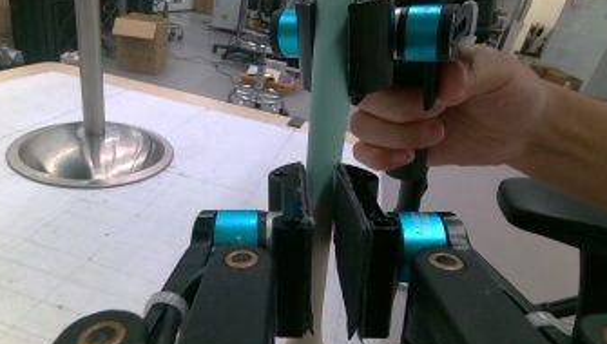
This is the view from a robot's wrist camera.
I'm wondering how far the spot at [372, 185] is from the spot at [31, 315]. Report lengths in centimeters. Digits only. Answer: 21.0
What's the straight distance from the cardboard boxes at pixel [142, 40] over to the spot at [501, 91]? Report lengths in centimeters. Digits only. Answer: 292.7
Which is nearer to the camera, would you say: the cardboard boxes at pixel [142, 40] or the spot at [31, 315]? Answer: spot at [31, 315]
depth of the spot at [352, 272]
Report lengths in centimeters. Digits only. Answer: 8.4
